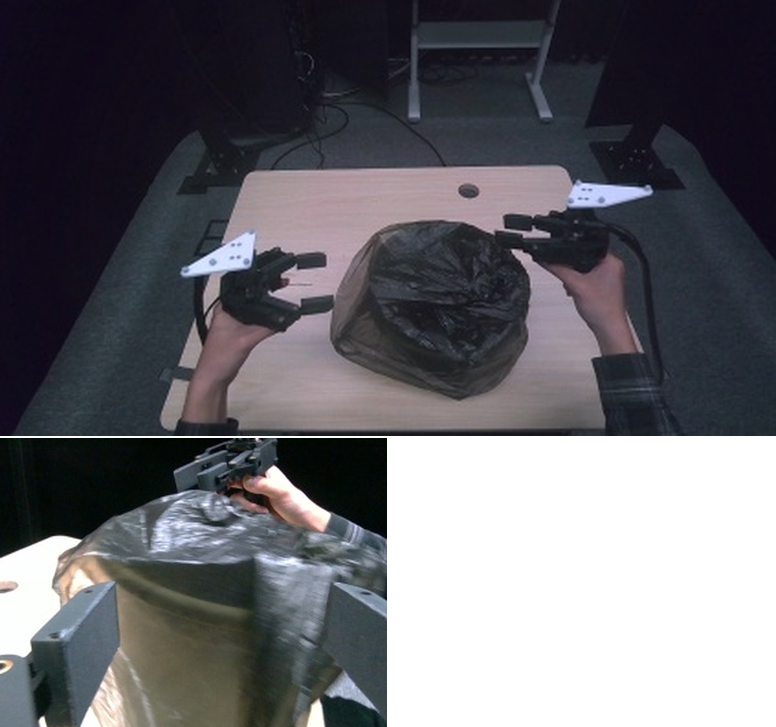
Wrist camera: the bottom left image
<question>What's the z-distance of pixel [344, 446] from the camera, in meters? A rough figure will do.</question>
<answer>1.15m</answer>
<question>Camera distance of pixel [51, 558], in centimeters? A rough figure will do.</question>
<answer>61cm</answer>
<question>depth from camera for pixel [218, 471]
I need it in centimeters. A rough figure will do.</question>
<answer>33cm</answer>
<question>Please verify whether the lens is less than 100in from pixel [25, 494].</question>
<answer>Yes</answer>
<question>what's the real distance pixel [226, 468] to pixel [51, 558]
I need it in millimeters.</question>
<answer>435mm</answer>
